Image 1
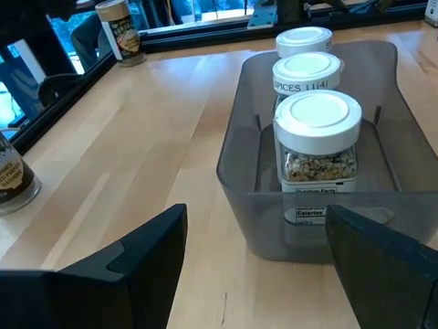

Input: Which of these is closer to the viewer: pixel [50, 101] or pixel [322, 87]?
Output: pixel [322, 87]
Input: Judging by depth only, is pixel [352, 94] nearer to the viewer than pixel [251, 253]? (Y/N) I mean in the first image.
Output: N
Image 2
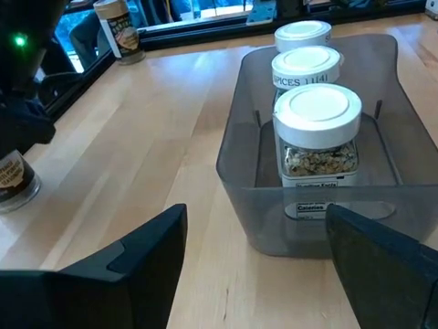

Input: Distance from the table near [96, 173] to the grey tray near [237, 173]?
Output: 7.6 in
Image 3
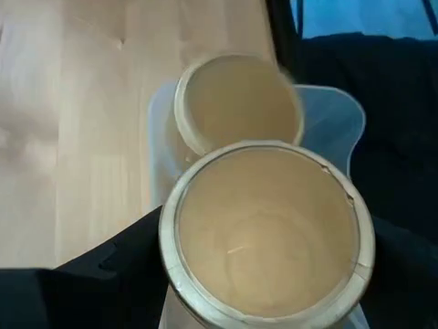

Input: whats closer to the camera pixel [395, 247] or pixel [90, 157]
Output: pixel [395, 247]
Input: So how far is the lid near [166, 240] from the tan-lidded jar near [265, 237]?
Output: 1.1 in
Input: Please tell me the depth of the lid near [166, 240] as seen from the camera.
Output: 3.0 in
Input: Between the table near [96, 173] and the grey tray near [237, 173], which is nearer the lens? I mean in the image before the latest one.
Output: the grey tray
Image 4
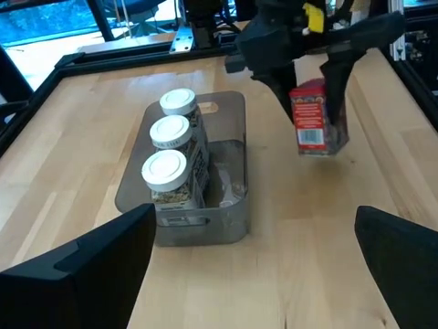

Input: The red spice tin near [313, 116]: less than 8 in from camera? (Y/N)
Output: N
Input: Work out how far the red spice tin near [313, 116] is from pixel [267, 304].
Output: 7.9 in
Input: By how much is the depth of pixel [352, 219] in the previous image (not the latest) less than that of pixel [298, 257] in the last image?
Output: 9.4 in
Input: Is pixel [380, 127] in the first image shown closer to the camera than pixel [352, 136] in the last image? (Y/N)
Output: Y
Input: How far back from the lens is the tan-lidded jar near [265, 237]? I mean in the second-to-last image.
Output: 3.2 in
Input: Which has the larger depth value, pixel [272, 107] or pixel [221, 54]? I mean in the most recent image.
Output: pixel [221, 54]
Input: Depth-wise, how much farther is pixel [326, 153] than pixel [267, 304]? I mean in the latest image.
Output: 1.9 in
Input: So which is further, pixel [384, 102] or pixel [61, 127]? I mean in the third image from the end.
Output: pixel [61, 127]
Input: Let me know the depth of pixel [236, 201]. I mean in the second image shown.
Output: 7.0 in
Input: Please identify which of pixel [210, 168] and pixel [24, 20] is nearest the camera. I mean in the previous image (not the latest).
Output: pixel [210, 168]
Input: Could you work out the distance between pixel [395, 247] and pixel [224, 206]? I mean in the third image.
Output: 1.8 in
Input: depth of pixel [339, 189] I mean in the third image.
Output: 3.2 in
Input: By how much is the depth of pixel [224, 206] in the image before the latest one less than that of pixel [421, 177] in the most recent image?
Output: 10.7 in
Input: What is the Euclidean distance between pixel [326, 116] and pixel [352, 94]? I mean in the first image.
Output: 7.1 in
